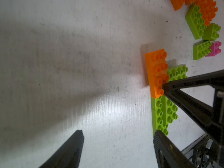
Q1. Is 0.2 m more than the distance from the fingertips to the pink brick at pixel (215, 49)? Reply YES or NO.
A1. NO.

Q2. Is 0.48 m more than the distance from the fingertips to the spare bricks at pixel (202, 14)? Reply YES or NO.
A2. YES.

